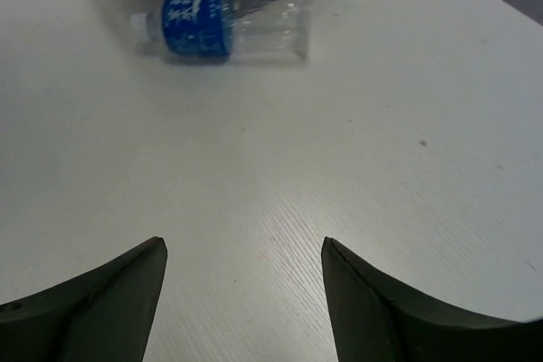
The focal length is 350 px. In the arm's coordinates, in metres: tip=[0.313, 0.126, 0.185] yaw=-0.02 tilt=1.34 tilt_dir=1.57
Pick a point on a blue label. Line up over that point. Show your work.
Blue label: at (197, 19)
Where the gripper would land: (264, 313)
Gap right in the image ≈ -0.070 m
Gap up in the image ≈ 0.301 m
Image right, in the arm's axes = (cos(yaw), sin(yaw)) = (cos(-0.02), sin(-0.02)) = (1.000, -0.020)
Image up, in the arm's axes = (-sin(yaw), cos(yaw)) = (0.020, 1.000)
Move = gap right * image right + gap up * image up = -0.070 * (1.000, -0.020) + 0.301 * (0.020, 1.000) = (-0.064, 0.302) m
Goal = tip + move = (0.313, 0.126) + (-0.064, 0.302) = (0.249, 0.428) m
Length of the move = sqrt((-0.064)^2 + 0.302^2) = 0.309 m
Already lined up (within 0.02 m)? 0.309 >= 0.02, so no
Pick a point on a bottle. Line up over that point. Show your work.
Bottle: at (244, 23)
Where the gripper would land: (264, 313)
Gap right in the image ≈ -0.024 m
Gap up in the image ≈ 0.349 m
Image right, in the arm's axes = (cos(yaw), sin(yaw)) = (cos(-0.02), sin(-0.02)) = (1.000, -0.020)
Image up, in the arm's axes = (-sin(yaw), cos(yaw)) = (0.020, 1.000)
Move = gap right * image right + gap up * image up = -0.024 * (1.000, -0.020) + 0.349 * (0.020, 1.000) = (-0.017, 0.349) m
Goal = tip + move = (0.313, 0.126) + (-0.017, 0.349) = (0.296, 0.475) m
Length of the move = sqrt((-0.017)^2 + 0.349^2) = 0.349 m
Already lined up (within 0.02 m)? 0.349 >= 0.02, so no
